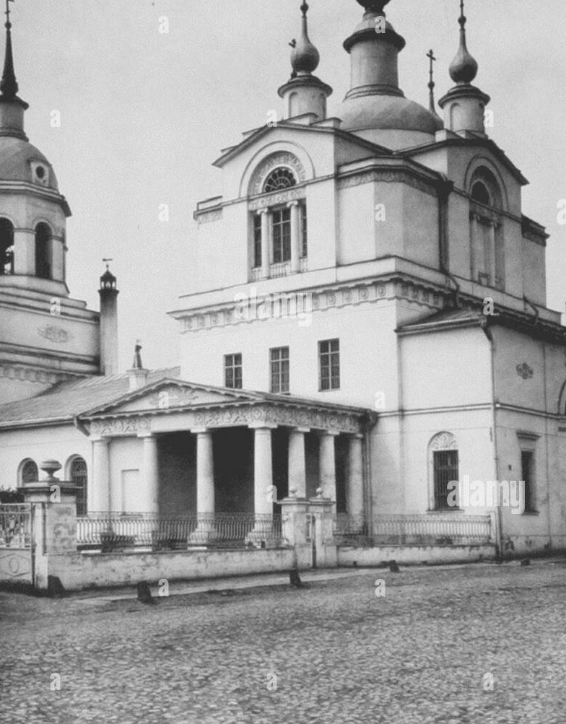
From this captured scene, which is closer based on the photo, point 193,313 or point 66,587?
point 66,587

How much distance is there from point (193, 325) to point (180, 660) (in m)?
22.0

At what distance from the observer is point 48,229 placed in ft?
49.6

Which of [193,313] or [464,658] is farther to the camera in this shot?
[193,313]

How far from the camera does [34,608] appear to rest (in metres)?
14.7

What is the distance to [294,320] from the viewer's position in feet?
104

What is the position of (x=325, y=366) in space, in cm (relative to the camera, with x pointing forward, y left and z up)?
(3064, -119, -12)

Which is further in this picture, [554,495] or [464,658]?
[554,495]

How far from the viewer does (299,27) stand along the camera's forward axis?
1625 cm

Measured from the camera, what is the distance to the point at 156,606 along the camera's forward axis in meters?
15.8

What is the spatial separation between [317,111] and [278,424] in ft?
45.2

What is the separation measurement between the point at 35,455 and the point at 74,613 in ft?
52.0

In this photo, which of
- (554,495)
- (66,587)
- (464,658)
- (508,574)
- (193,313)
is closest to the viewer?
(464,658)

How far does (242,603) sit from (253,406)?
425 inches

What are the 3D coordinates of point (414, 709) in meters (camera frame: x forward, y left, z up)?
(9.37, -1.11, -2.93)

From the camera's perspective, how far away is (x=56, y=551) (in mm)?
16982

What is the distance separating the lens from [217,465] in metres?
30.5

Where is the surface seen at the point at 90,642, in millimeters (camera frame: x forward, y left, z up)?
(11839, 2055, -2991)

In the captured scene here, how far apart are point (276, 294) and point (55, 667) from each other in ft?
70.4

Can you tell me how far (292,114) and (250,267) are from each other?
740 centimetres

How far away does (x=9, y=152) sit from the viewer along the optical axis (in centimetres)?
1259

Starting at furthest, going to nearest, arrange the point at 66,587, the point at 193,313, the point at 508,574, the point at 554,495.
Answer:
the point at 193,313 > the point at 554,495 > the point at 508,574 > the point at 66,587

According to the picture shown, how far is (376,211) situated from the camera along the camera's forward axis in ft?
99.3
